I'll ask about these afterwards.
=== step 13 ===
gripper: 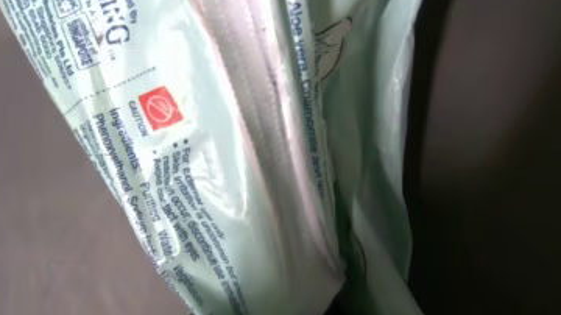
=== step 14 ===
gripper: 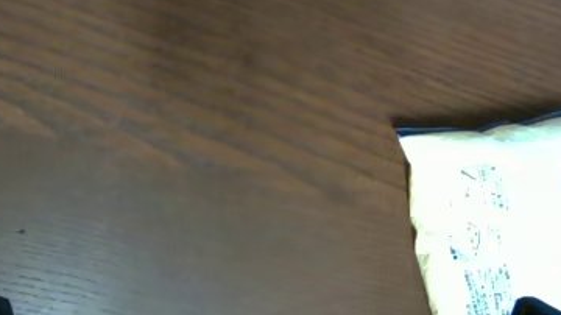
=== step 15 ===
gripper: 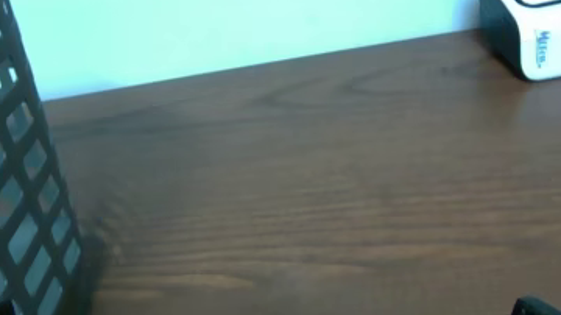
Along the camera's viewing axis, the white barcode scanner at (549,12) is forty-five centimetres out.
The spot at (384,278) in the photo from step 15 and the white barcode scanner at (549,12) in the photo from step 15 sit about thirty centimetres from each other.
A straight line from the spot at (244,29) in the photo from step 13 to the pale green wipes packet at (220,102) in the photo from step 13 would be one centimetre long.
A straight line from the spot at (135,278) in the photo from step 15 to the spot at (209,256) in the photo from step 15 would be five centimetres long.
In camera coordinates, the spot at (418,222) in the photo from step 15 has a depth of thirty-five centimetres.
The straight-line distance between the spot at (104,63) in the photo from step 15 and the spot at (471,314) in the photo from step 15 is forty-eight centimetres.
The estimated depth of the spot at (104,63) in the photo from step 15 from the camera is fifty-nine centimetres.
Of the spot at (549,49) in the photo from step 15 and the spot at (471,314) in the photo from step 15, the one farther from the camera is the spot at (549,49) in the photo from step 15.
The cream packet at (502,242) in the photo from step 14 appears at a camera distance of thirty-one centimetres.
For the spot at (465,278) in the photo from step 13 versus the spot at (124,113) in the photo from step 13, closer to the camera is the spot at (124,113) in the photo from step 13.
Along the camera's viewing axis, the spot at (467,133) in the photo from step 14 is thirty-one centimetres out.
